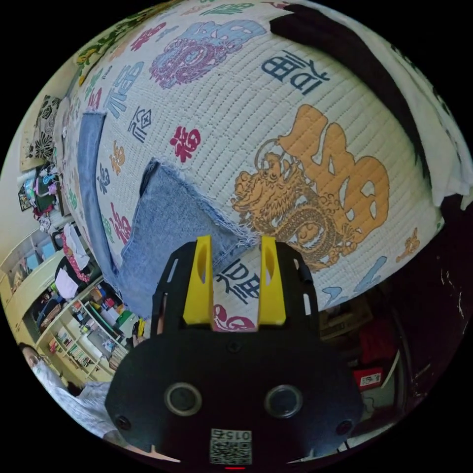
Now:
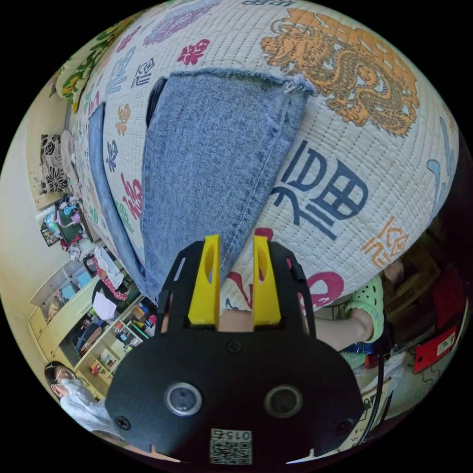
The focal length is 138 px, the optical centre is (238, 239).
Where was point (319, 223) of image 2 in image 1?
[239, 295]
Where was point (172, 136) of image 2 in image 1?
[159, 217]
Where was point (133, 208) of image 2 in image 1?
[118, 231]
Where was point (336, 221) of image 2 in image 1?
[248, 297]
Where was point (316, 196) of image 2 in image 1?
[239, 283]
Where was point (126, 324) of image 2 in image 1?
[84, 305]
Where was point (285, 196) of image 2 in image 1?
[222, 279]
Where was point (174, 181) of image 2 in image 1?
[158, 243]
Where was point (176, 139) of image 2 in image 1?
[162, 221]
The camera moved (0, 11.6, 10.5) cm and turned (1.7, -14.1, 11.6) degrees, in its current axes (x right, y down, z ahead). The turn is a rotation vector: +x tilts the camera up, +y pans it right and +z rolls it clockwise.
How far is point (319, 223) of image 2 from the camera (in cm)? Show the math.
Same point in image 1: (239, 295)
Lens distortion: too large to triangulate
Depth: about 12.5 cm
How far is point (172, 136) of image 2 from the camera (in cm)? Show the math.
Same point in image 1: (159, 217)
Lens distortion: too large to triangulate
Depth: about 12.9 cm
